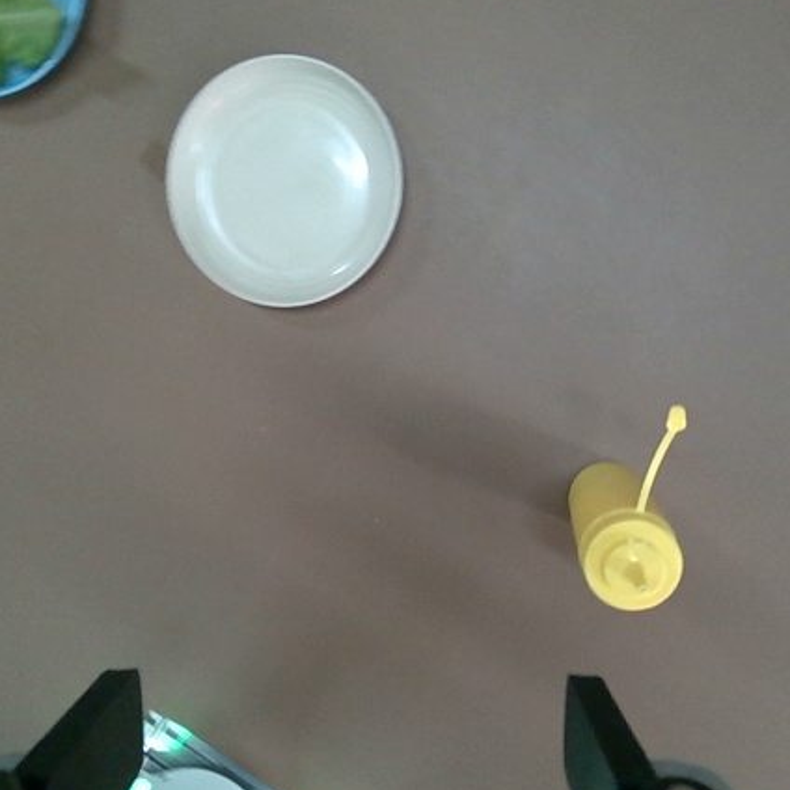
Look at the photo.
1. Camera view: the yellow squeeze bottle @ [626, 541] left or right of the gripper?
right
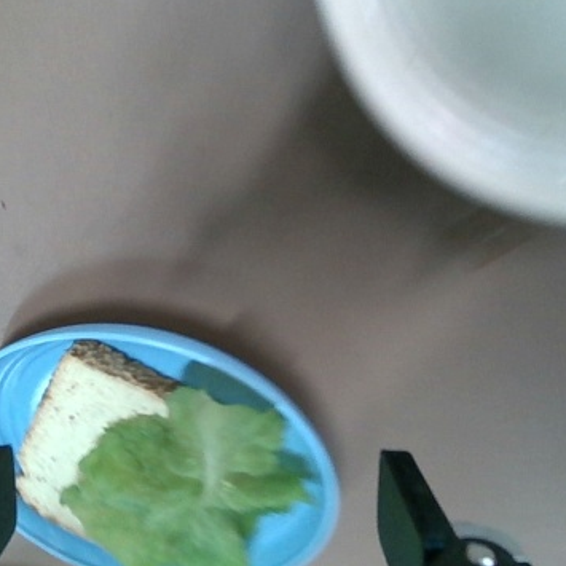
2. Camera view: the cream plate @ [528, 11] left or right of the gripper?
right
